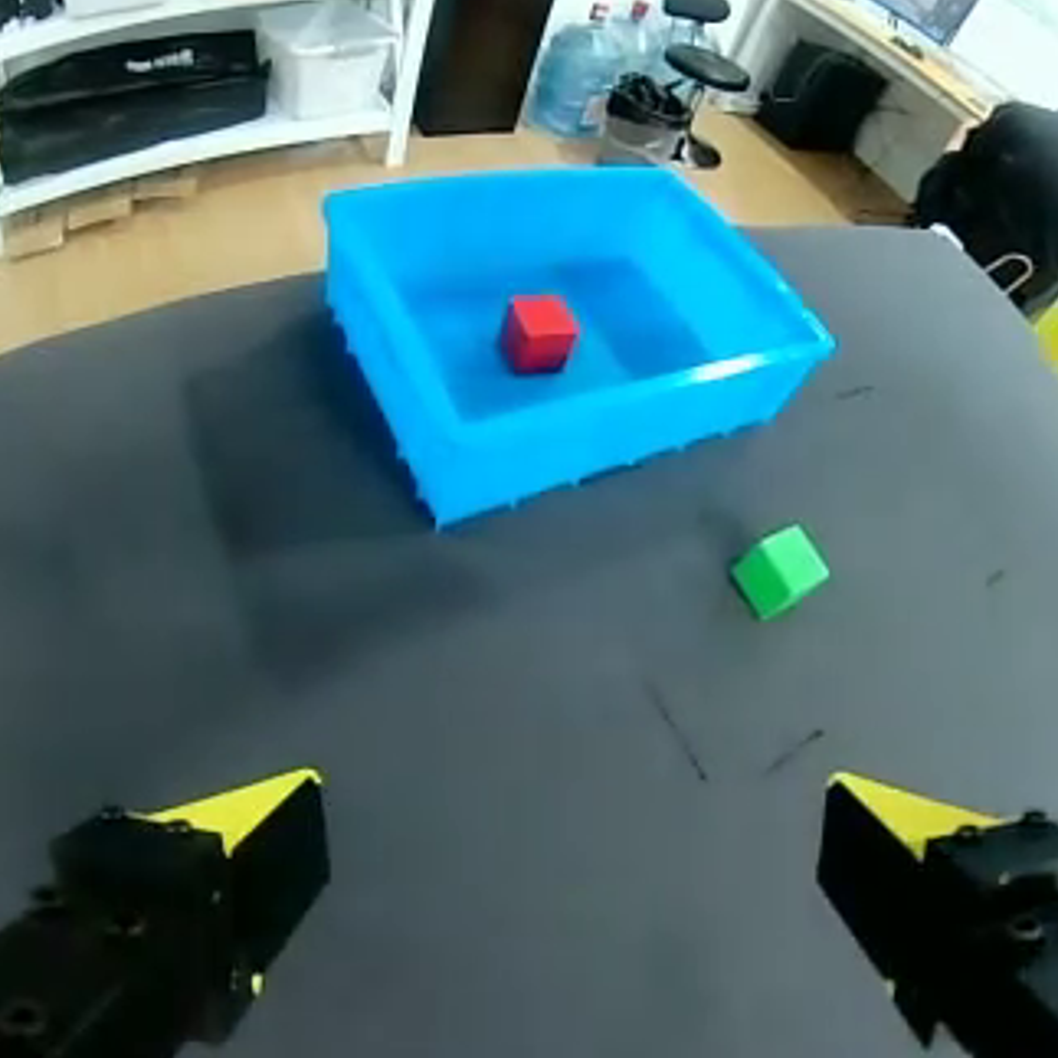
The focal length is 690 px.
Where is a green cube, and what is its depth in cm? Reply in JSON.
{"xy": [784, 568], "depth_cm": 30.6}
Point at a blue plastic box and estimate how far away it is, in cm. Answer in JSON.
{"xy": [696, 339], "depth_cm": 41.6}
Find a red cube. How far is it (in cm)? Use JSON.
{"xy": [535, 339], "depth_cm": 33.5}
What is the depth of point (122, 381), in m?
0.291
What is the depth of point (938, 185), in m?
1.508
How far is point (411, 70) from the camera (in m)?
1.429
